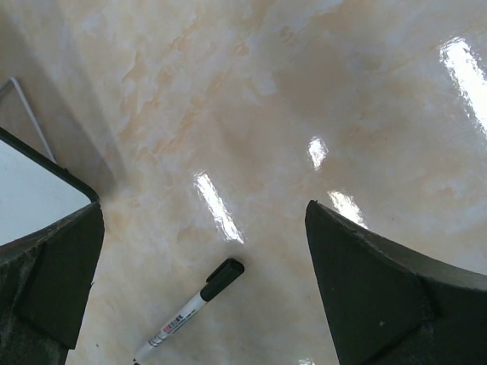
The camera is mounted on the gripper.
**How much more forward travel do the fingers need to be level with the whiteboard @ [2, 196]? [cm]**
The whiteboard @ [2, 196]: 6.7cm.

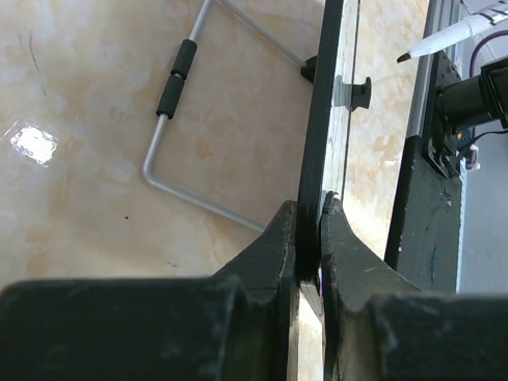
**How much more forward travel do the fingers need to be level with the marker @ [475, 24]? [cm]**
The marker @ [475, 24]: 8.3cm.

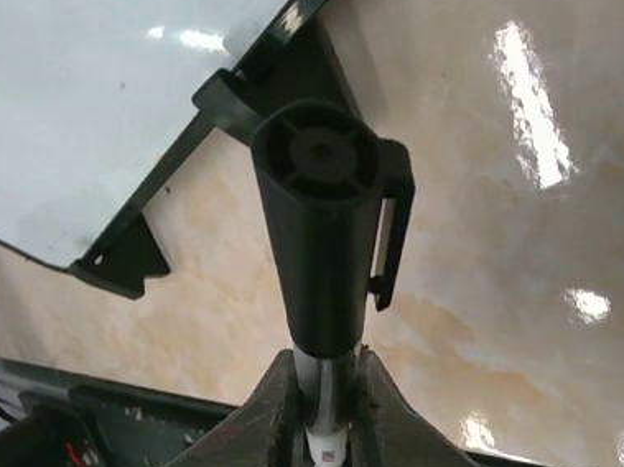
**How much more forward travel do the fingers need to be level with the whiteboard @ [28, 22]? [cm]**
The whiteboard @ [28, 22]: 6.2cm.

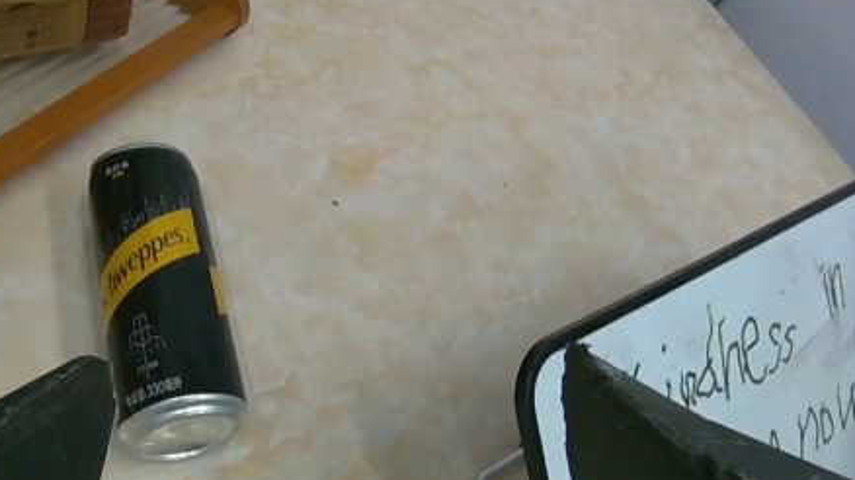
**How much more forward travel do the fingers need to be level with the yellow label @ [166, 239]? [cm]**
The yellow label @ [166, 239]: 15.6cm.

